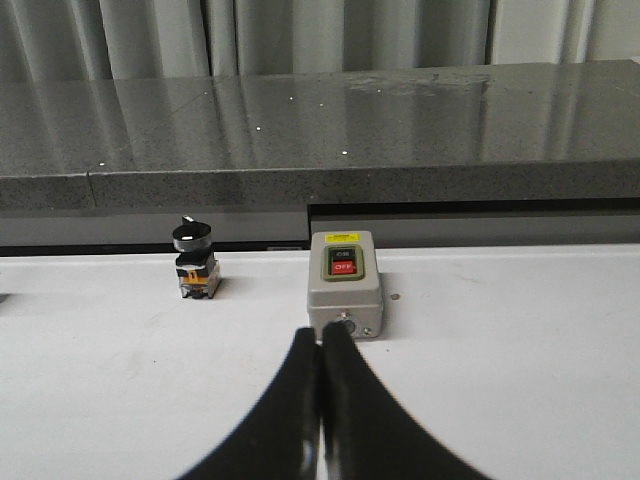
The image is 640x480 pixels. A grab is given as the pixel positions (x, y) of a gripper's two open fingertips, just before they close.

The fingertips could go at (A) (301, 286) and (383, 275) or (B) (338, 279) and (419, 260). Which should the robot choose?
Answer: A

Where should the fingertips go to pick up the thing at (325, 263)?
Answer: [[298, 286], [388, 284]]

